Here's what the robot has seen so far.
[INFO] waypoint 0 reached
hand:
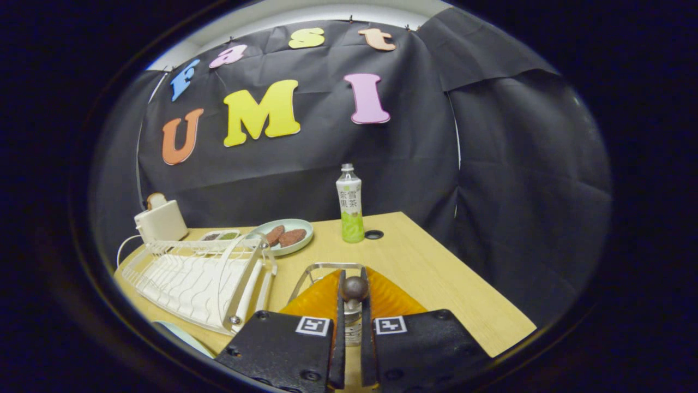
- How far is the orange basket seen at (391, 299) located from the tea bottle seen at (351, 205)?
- 32.7 centimetres
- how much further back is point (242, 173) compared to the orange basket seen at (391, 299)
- 51.1 centimetres
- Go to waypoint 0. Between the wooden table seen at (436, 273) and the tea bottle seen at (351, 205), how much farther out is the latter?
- 13.5 centimetres
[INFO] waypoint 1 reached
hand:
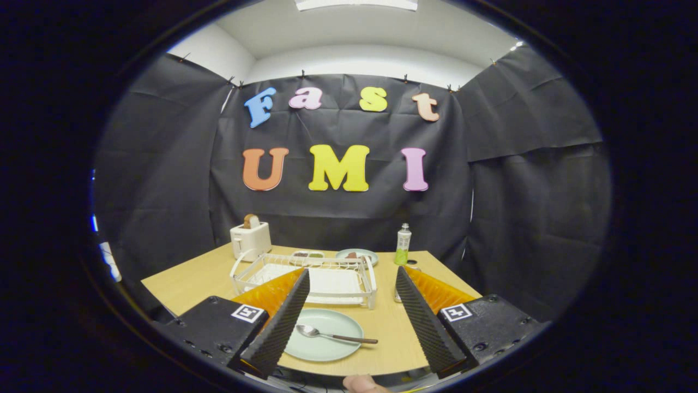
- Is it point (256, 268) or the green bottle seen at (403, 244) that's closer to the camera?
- Point (256, 268)
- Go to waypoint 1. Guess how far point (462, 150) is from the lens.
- 100.4 centimetres
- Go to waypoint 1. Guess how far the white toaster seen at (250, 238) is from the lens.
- 61.9 centimetres
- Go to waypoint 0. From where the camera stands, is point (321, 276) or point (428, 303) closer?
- Point (428, 303)
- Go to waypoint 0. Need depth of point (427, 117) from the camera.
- 66.3 centimetres
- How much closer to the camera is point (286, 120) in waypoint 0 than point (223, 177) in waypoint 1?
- 32.9 centimetres
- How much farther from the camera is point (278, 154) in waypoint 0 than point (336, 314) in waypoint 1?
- 26.4 centimetres
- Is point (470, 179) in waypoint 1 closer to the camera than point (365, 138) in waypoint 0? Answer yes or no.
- No
